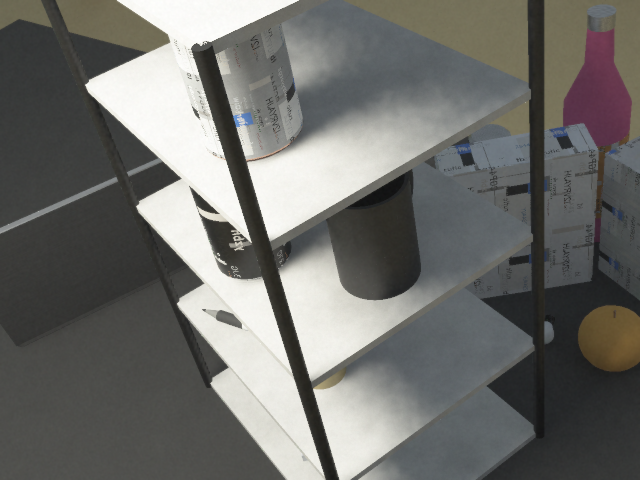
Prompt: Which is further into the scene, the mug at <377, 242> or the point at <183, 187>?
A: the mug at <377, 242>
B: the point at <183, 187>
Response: B: the point at <183, 187>

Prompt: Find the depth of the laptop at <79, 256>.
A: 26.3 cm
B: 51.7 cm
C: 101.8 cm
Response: C: 101.8 cm

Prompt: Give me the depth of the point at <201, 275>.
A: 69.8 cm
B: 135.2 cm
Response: A: 69.8 cm

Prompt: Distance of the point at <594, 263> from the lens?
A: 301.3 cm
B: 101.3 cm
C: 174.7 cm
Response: B: 101.3 cm

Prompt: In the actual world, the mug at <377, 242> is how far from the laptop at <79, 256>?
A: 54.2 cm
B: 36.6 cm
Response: A: 54.2 cm

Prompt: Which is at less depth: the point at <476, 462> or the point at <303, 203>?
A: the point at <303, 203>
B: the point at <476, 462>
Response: A: the point at <303, 203>

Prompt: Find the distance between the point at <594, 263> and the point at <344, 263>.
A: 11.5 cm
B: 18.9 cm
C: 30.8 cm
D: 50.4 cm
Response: D: 50.4 cm

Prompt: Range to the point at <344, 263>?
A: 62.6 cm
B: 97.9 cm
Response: A: 62.6 cm

